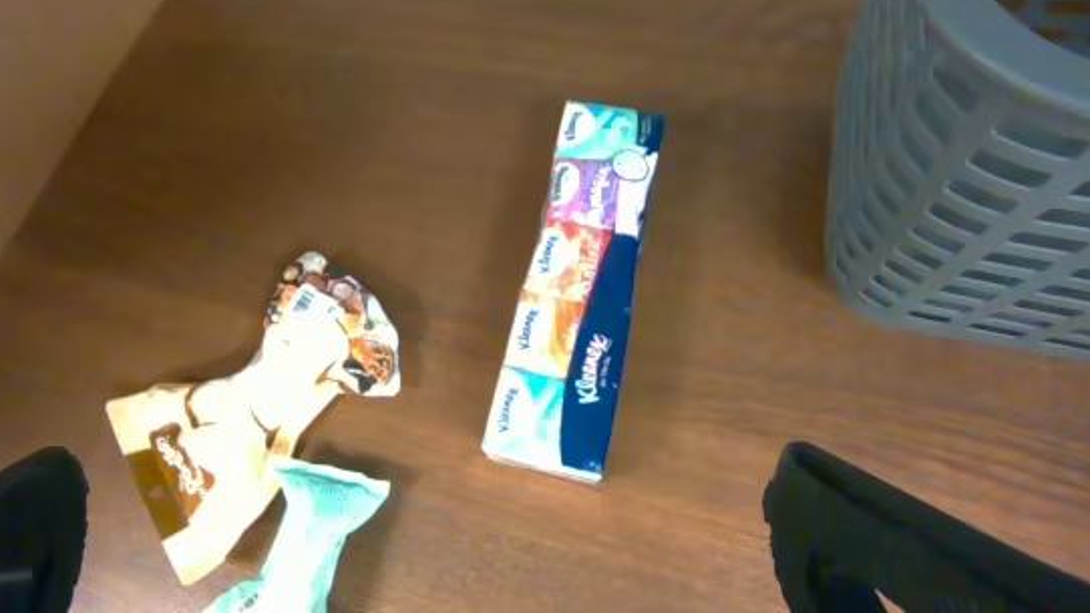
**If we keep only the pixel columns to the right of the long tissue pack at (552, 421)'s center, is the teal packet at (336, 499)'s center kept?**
no

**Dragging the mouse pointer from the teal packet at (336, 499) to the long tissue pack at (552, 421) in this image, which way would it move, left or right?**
right

